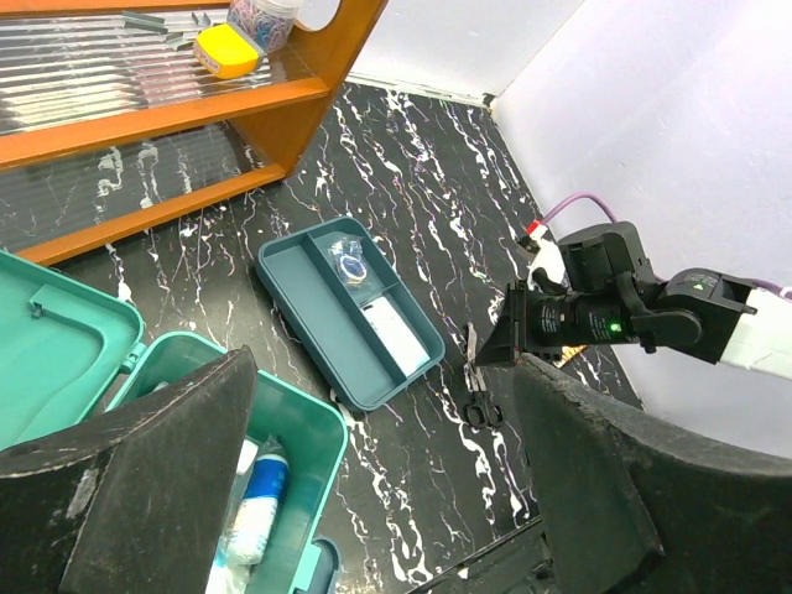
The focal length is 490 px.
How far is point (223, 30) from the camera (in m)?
0.428
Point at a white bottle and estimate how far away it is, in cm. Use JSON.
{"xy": [254, 520], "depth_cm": 37.3}
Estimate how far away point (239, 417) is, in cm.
13.7
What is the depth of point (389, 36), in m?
0.785
